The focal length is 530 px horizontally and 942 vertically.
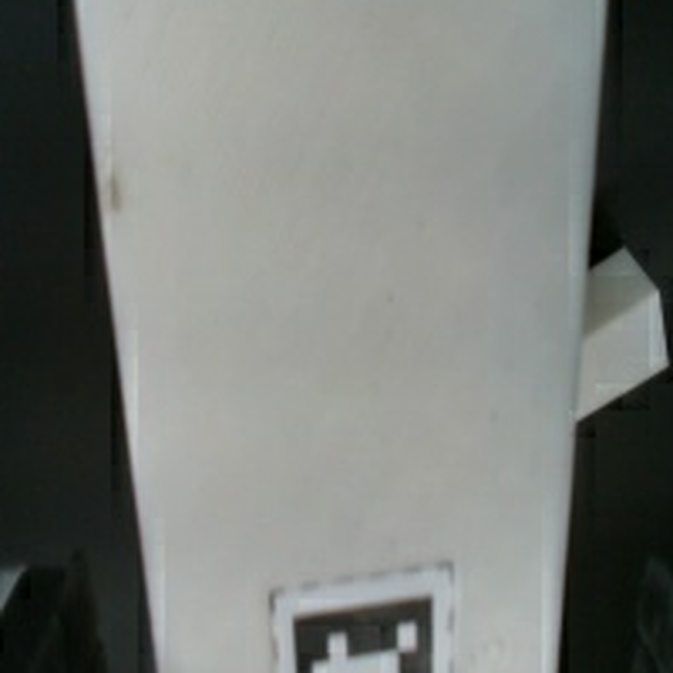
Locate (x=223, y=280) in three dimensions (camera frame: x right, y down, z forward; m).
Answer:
(-0.014, -0.004, 0.066)

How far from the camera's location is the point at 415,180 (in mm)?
63

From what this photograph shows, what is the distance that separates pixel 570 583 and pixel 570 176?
253 mm

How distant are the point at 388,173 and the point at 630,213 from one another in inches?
8.41

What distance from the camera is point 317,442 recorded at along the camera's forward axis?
0.071 metres

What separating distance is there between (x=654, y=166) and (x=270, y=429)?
0.222 m

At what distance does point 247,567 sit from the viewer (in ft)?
0.250

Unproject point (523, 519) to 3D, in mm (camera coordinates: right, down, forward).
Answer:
(26, 14, 74)

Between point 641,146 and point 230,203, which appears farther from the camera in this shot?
point 641,146

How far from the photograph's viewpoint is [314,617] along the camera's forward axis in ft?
0.256

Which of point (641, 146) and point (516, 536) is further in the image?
point (641, 146)

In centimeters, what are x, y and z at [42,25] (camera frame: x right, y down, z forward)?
(-12.3, -7.3, 22.1)

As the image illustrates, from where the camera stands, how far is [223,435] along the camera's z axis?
7.1cm

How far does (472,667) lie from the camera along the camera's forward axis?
0.262 ft

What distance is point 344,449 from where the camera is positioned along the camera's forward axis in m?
0.072

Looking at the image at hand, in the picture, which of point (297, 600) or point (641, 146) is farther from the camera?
point (641, 146)

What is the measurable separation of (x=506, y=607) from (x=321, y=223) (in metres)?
0.042

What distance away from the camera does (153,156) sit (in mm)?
63

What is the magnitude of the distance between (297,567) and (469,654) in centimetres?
2.7

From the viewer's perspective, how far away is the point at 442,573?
0.076 m

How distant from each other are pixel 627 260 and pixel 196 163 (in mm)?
222
